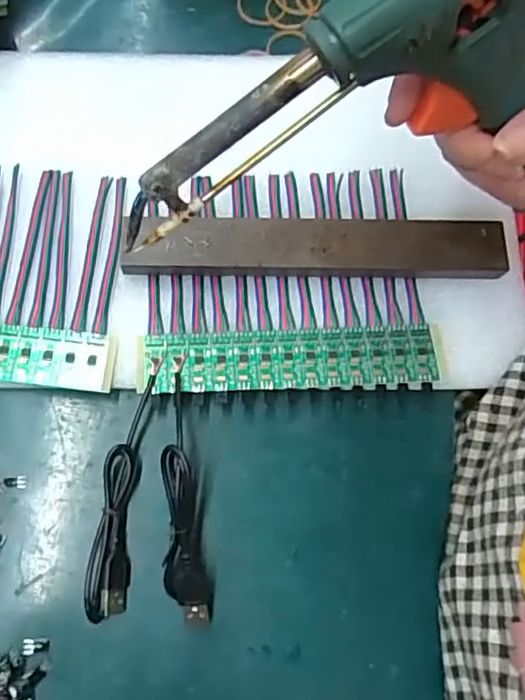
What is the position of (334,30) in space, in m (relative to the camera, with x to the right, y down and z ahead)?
(0.025, -0.115, 0.221)

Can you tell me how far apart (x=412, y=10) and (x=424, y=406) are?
0.206 metres

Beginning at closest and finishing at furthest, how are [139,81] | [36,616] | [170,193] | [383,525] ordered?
[170,193]
[36,616]
[383,525]
[139,81]

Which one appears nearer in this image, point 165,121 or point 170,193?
point 170,193

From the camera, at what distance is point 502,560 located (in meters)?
0.263

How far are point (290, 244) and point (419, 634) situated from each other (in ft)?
0.675

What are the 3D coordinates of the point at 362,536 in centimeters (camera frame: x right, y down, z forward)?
(4.9, 9.5, 33.4)

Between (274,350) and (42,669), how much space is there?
197mm

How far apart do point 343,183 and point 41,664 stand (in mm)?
308

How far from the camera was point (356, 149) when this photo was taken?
0.367m

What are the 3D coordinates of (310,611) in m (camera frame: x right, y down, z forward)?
(0.022, 0.130, 0.322)

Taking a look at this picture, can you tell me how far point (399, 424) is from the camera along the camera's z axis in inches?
13.91

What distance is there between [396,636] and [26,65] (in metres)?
0.385

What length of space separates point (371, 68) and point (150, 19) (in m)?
0.233

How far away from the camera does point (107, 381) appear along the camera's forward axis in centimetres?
32.3

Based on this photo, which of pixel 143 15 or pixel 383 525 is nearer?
pixel 383 525

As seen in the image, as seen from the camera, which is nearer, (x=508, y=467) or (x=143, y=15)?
(x=508, y=467)

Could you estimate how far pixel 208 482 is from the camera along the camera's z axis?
0.335 meters

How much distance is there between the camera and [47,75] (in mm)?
376

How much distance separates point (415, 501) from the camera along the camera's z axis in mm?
346

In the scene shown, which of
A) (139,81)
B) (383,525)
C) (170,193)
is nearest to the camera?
(170,193)

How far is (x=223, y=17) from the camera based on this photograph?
15.97 inches

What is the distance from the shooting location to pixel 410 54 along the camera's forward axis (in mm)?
228
